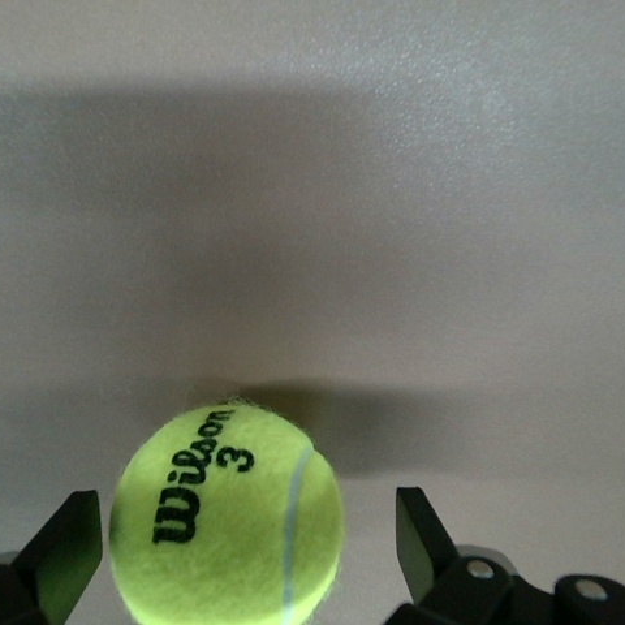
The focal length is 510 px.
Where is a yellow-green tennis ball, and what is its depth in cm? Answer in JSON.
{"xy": [228, 520], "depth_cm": 12.4}
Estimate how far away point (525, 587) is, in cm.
10.5
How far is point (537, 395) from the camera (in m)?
0.168
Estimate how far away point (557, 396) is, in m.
0.168
